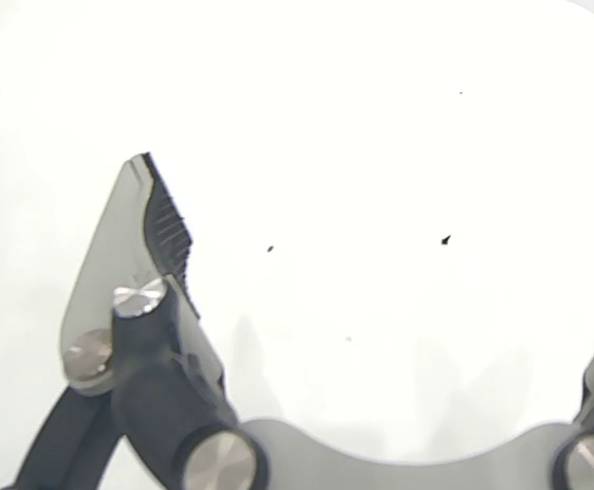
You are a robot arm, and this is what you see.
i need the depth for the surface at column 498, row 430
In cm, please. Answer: 23
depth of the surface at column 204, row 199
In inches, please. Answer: 12
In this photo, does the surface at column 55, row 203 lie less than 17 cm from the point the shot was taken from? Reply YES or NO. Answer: NO
